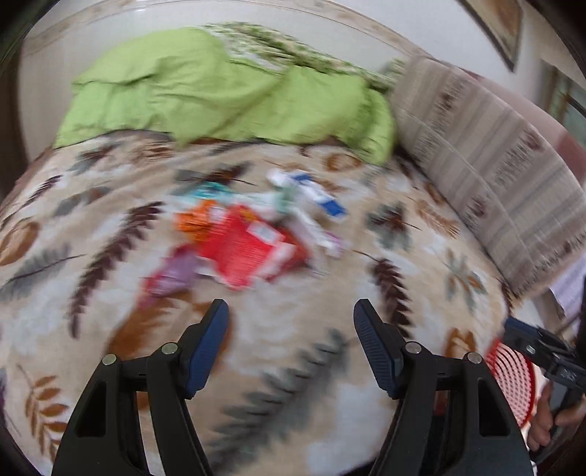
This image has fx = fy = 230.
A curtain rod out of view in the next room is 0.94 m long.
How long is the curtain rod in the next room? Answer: The curtain rod is 0.94 m long.
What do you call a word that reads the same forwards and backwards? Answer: A palindrome
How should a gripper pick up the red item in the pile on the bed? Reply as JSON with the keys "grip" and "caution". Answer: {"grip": "pinch it gently by an exposed edge", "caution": "lift slowly so the items around it are not dragged along"}
Give me the range from the camera to the red packet at (244,253). Answer: 25.0 cm
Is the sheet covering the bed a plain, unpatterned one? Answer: No, the sheet has a leaf pattern printed on it.
Estimate depth: the point at (329,220). Answer: 36.8 cm
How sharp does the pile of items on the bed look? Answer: Blurry, as if from motion
